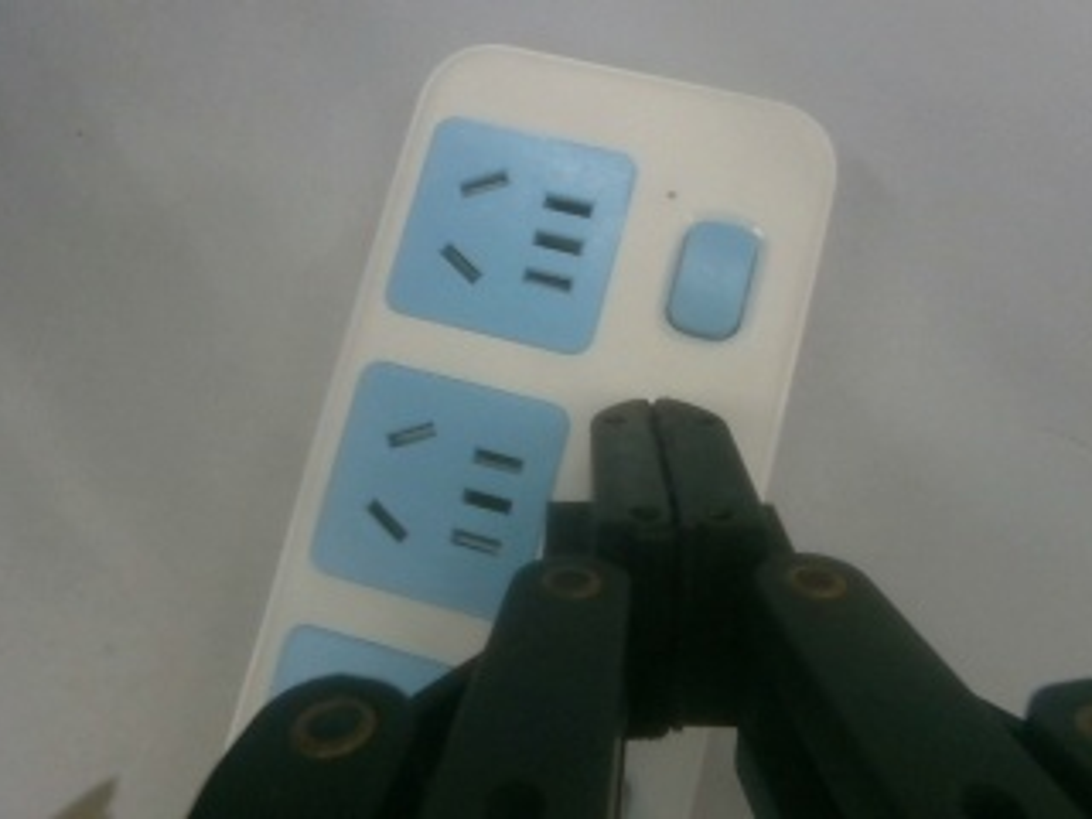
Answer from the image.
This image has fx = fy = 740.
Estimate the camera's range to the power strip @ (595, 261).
Somewhere near 11.4 centimetres.

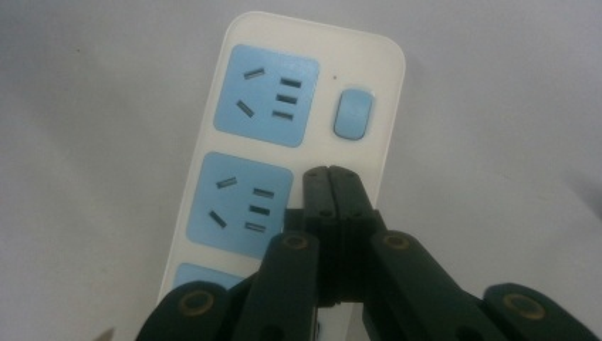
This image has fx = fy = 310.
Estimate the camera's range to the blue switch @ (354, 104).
Somewhere near 10.6 centimetres.

